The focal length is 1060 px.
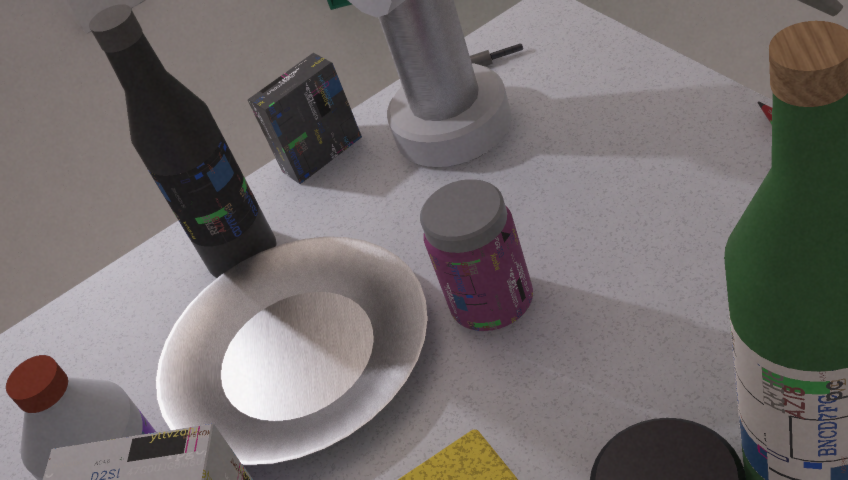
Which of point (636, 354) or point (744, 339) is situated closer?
point (744, 339)

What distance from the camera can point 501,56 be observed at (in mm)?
940

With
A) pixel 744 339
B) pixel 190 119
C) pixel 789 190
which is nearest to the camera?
pixel 789 190

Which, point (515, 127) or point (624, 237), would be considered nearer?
point (624, 237)

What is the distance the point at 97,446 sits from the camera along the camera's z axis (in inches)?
20.89

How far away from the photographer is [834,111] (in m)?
0.40

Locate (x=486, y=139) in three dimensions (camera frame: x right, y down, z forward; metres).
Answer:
(0.050, -0.081, 0.850)

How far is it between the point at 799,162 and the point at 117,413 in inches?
15.58

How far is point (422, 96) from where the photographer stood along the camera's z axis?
83.7cm

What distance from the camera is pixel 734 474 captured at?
22.50 inches

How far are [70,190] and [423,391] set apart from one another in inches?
64.94

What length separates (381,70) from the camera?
2.18 m

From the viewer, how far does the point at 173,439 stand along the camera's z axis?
20.50 inches

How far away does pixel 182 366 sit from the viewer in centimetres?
76.6

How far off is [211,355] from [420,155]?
0.23m

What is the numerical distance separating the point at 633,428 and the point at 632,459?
2.1 centimetres

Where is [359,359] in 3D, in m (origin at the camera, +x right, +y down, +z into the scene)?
(-0.045, 0.084, 0.740)
